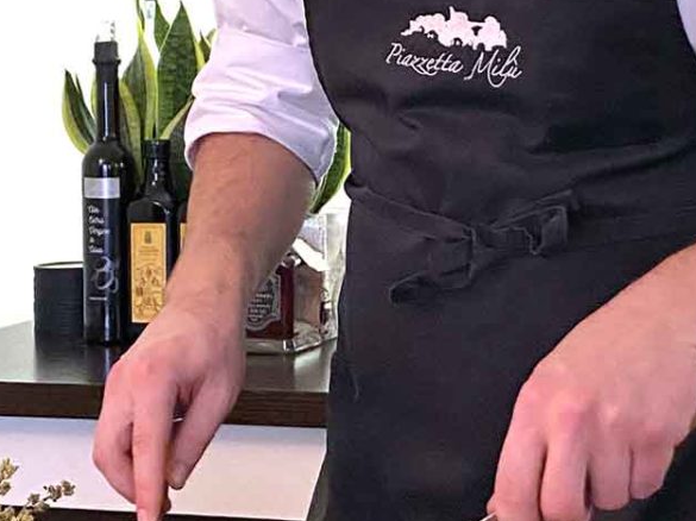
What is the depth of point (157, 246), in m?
2.613
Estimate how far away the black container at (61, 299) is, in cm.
271.7
